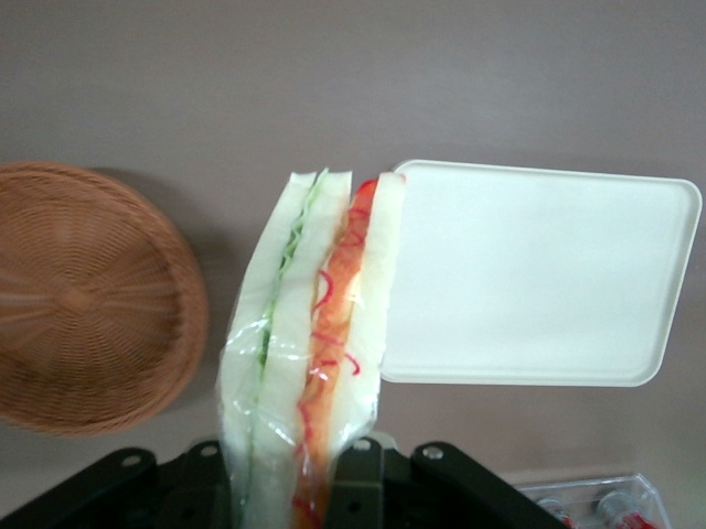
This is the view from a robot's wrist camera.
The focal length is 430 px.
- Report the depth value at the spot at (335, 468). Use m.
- around 0.105 m
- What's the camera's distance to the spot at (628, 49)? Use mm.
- around 463 mm
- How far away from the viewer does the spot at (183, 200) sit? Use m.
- around 0.470 m
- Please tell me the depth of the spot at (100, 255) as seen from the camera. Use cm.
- around 46.7 cm
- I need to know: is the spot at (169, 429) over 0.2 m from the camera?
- yep
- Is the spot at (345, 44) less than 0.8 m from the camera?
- yep
